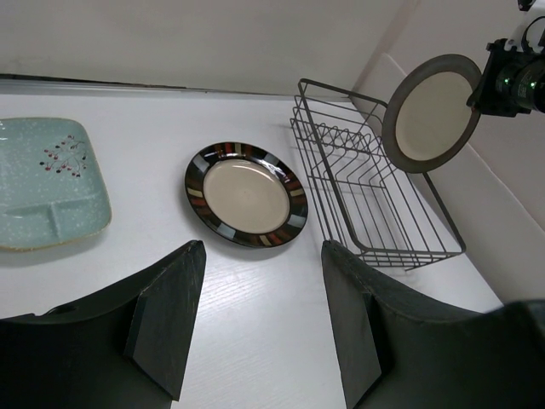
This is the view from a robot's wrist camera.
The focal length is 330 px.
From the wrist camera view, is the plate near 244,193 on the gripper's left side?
Yes.

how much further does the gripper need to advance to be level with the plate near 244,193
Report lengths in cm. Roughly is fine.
Still 30 centimetres.

